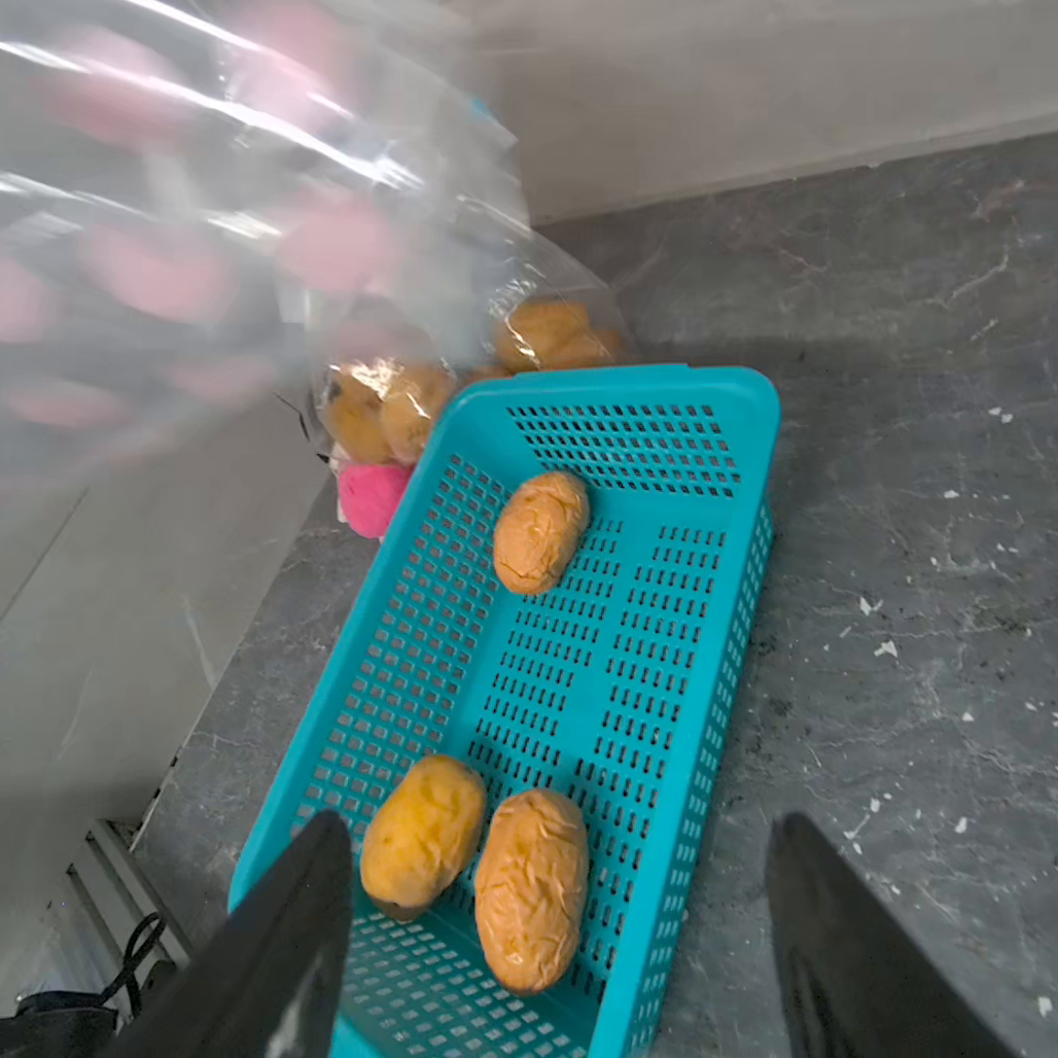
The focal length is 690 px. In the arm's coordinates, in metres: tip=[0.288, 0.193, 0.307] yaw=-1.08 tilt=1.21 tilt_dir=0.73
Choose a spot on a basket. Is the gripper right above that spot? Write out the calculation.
Basket: pixel (572, 688)
Going straight down, the gripper lands at: (943, 983)
Error right in the picture: about -0.182 m
Error up in the picture: about 0.153 m
Picture right, in the arm's axes = (cos(yaw), sin(yaw)) = (cos(-1.08), sin(-1.08)) = (0.471, -0.882)
Picture up, in the arm's axes = (-sin(yaw), cos(yaw)) = (0.882, 0.471)
Move = error right * picture right + error up * picture up = -0.182 * (0.471, -0.882) + 0.153 * (0.882, 0.471) = (0.049, 0.233) m
Goal = tip + move = (0.288, 0.193) + (0.049, 0.233) = (0.337, 0.426) m
Length of the move = sqrt(0.049^2 + 0.233^2) = 0.238 m
Lined up (within 0.02 m)? 0.238 >= 0.02, so no
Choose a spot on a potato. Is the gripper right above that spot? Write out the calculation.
Potato: pixel (531, 885)
Going straight down, the gripper lands at: (943, 983)
Error right in the picture: about -0.179 m
Error up in the picture: about 0.040 m
Picture right, in the arm's axes = (cos(yaw), sin(yaw)) = (cos(-1.08), sin(-1.08)) = (0.471, -0.882)
Picture up, in the arm's axes = (-sin(yaw), cos(yaw)) = (0.882, 0.471)
Move = error right * picture right + error up * picture up = -0.179 * (0.471, -0.882) + 0.040 * (0.882, 0.471) = (-0.049, 0.177) m
Goal = tip + move = (0.288, 0.193) + (-0.049, 0.177) = (0.239, 0.370) m
Length of the move = sqrt((-0.049)^2 + 0.177^2) = 0.184 m
Lined up (within 0.02 m)? 0.184 >= 0.02, so no
